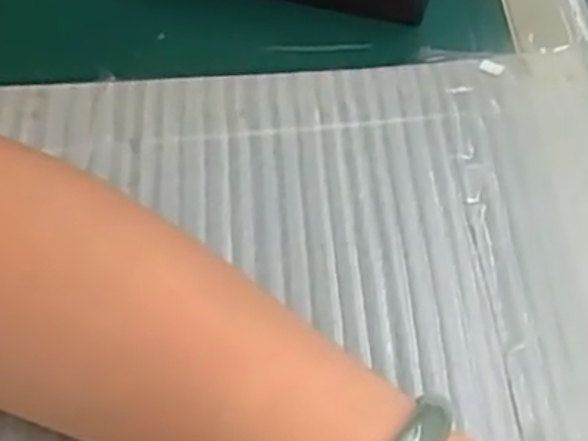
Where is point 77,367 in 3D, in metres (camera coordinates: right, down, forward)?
(-0.058, 0.040, 0.266)

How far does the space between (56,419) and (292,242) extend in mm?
102

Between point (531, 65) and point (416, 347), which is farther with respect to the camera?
point (531, 65)

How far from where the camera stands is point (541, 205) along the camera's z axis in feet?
1.125

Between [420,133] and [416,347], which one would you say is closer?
[416,347]

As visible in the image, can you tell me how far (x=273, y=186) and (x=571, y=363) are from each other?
0.134 m

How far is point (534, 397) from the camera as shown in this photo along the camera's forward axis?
11.89 inches

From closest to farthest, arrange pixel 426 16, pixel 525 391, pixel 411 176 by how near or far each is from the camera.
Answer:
pixel 525 391, pixel 411 176, pixel 426 16

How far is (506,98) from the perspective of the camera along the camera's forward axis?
37.9 cm

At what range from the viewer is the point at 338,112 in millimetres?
381

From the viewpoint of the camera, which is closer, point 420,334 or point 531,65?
point 420,334

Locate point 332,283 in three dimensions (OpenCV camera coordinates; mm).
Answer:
(15, 23, 336)

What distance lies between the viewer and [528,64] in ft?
1.278

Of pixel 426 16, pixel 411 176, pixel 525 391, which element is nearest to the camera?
pixel 525 391

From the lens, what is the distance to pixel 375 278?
1.093ft

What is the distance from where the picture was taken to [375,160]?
36.4 centimetres

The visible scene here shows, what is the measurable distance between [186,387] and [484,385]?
4.29 inches

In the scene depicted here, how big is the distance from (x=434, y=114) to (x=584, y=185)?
72 millimetres

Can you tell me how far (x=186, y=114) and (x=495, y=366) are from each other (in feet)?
0.541

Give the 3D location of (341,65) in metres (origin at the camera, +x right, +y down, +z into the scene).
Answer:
(0.022, -0.070, 0.401)

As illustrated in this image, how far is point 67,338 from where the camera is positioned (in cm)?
26.6

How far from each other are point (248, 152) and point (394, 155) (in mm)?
60

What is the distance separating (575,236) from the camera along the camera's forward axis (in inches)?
13.04
